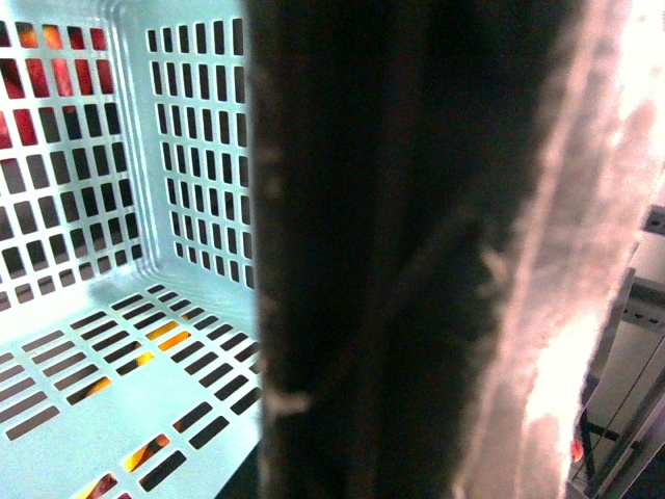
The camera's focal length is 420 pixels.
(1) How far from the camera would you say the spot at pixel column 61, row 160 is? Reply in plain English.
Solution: The z-distance from the camera to the spot at pixel column 61, row 160 is 27.1 centimeters.
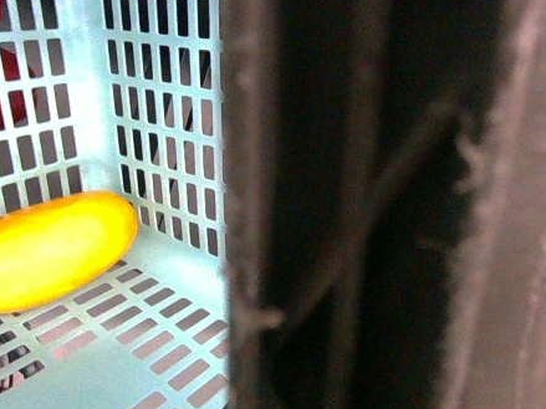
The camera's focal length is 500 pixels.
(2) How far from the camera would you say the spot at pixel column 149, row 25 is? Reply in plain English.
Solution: The z-distance from the camera to the spot at pixel column 149, row 25 is 28.3 centimeters.
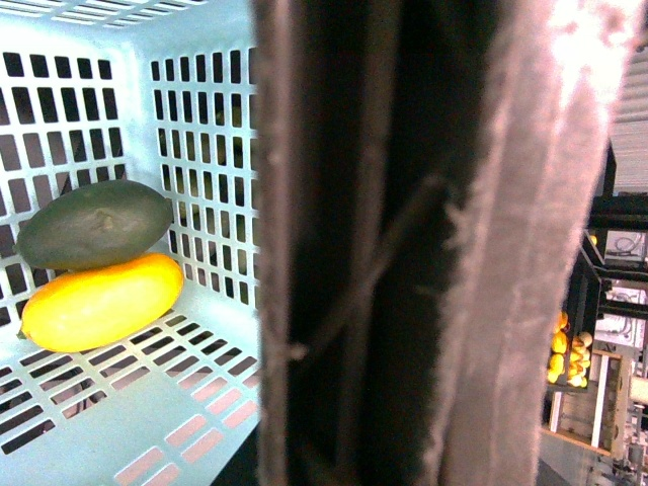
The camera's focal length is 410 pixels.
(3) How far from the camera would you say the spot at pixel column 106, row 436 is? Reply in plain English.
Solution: The z-distance from the camera to the spot at pixel column 106, row 436 is 23.2 centimeters.
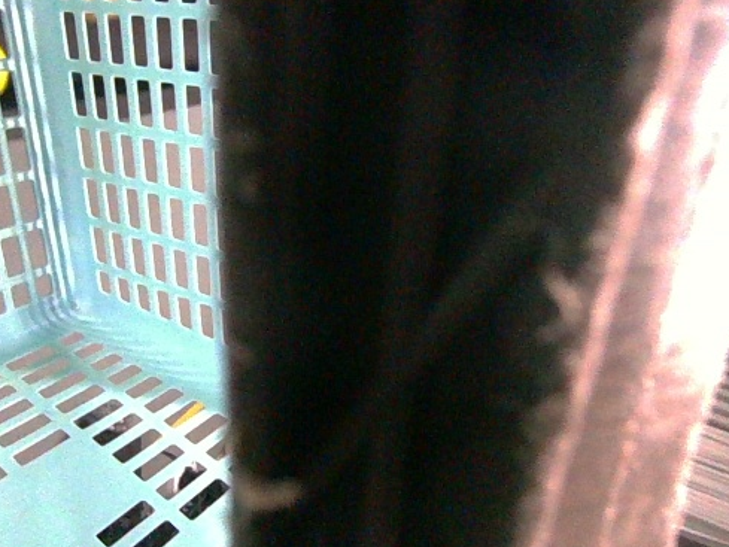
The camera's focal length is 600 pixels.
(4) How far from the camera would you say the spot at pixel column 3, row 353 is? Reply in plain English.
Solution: The z-distance from the camera to the spot at pixel column 3, row 353 is 31.2 centimeters.
